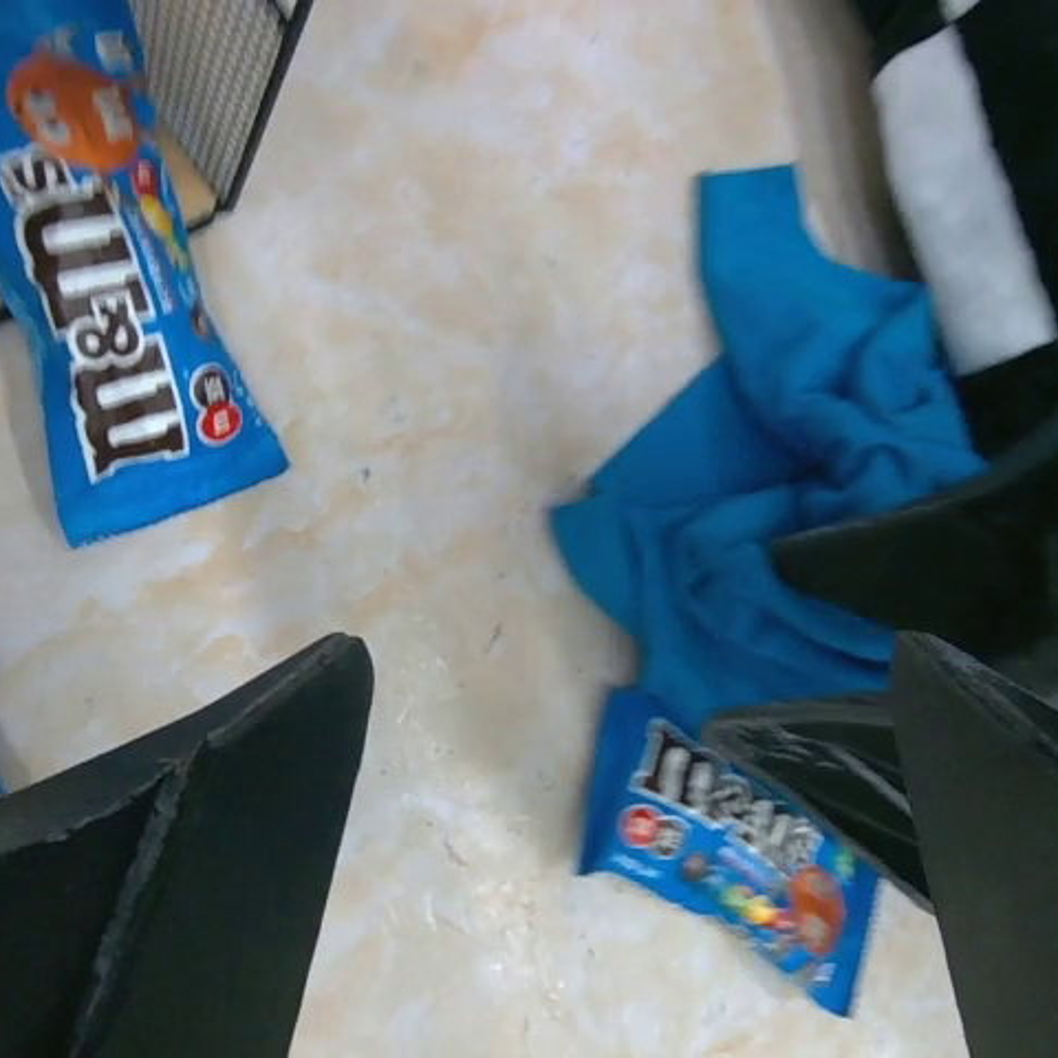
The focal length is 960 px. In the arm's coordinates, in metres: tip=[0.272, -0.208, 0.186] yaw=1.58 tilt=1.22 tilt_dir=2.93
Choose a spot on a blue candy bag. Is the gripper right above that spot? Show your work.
Blue candy bag: pixel (98, 331)
Spot straight below the gripper: (335, 728)
Gap right in the image ≈ -0.080 m
Gap up in the image ≈ 0.094 m
Image right, in the arm's axes = (cos(yaw), sin(yaw)) = (cos(1.58), sin(1.58)) = (-0.009, 1.000)
Image up, in the arm's axes = (-sin(yaw), cos(yaw)) = (-1.000, -0.009)
Move = gap right × image right + gap up × image up = -0.080 × (-0.009, 1.000) + 0.094 × (-1.000, -0.009) = (-0.093, -0.081) m
New position = tip + move = (0.272, -0.208) + (-0.093, -0.081) = (0.179, -0.289) m
Distance to move = √((-0.093)² + (-0.081)²) = 0.123 m
Lined up (within 0.02 m)? 0.123 ≥ 0.02, so no
